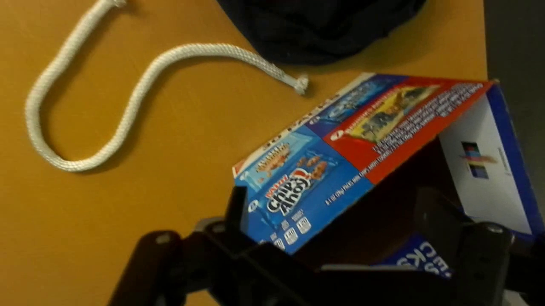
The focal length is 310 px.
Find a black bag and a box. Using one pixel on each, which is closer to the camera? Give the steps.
Black bag: pixel (311, 32), depth ≈ 38.4 cm
Box: pixel (315, 169), depth ≈ 30.6 cm
Comparison: 30.6 < 38.4
Closer: box
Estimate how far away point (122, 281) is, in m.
0.088
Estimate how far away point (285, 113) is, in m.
0.440
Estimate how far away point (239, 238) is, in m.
0.109
